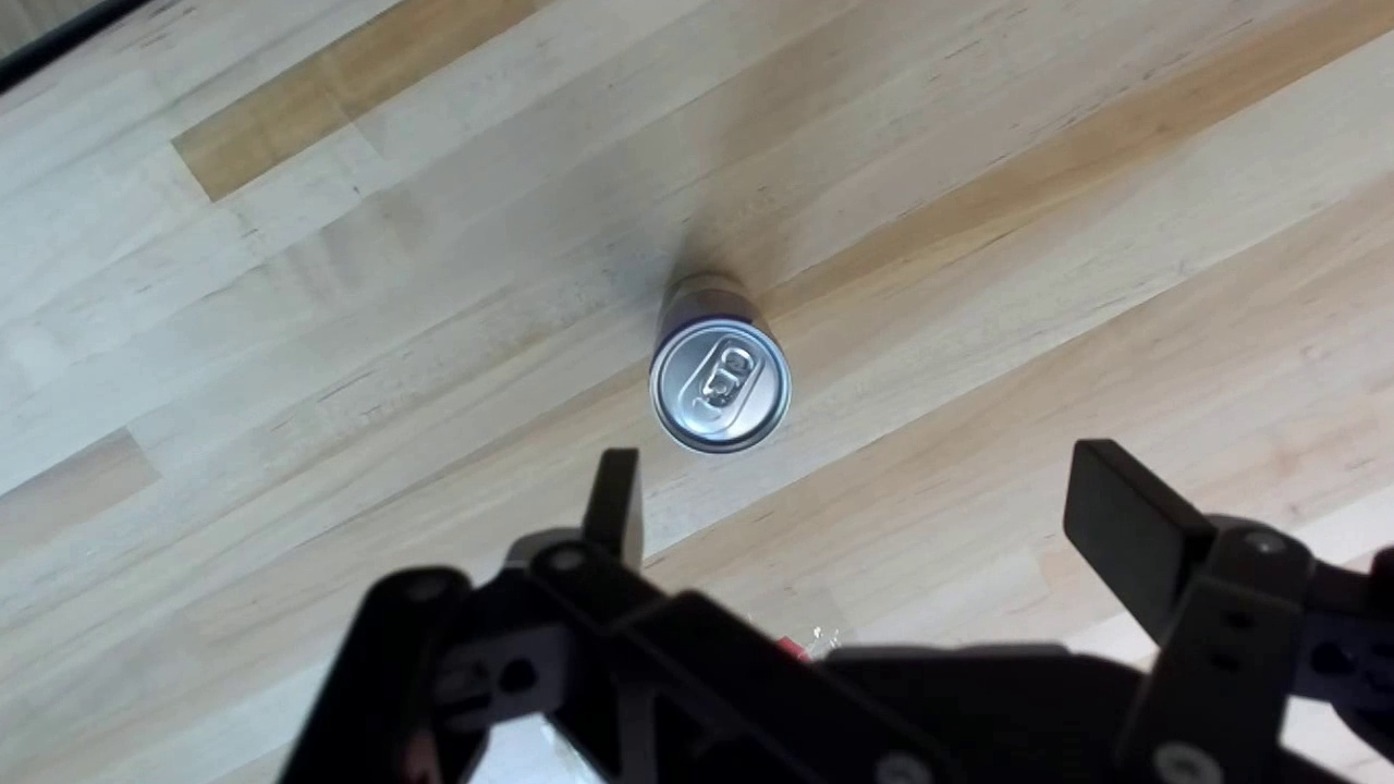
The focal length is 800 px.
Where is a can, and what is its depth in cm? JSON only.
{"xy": [719, 371], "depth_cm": 27.9}
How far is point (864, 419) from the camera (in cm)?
42.6
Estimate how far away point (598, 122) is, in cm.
38.6
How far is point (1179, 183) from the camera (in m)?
0.399
